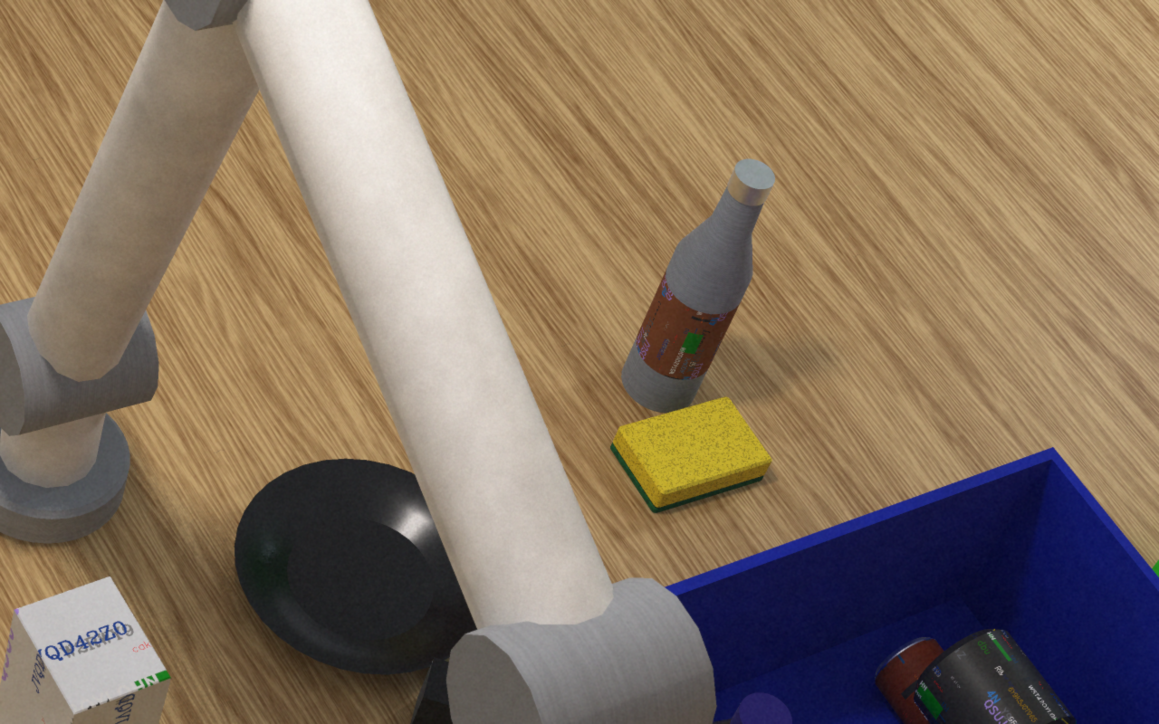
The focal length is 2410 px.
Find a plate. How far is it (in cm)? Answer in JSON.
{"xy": [351, 567], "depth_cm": 166.4}
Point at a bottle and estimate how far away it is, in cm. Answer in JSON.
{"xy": [698, 297], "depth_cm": 175.4}
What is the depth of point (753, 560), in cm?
154.8
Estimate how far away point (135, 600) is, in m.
1.603
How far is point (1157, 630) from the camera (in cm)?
163.9
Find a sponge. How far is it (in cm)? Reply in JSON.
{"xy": [690, 454], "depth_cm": 179.1}
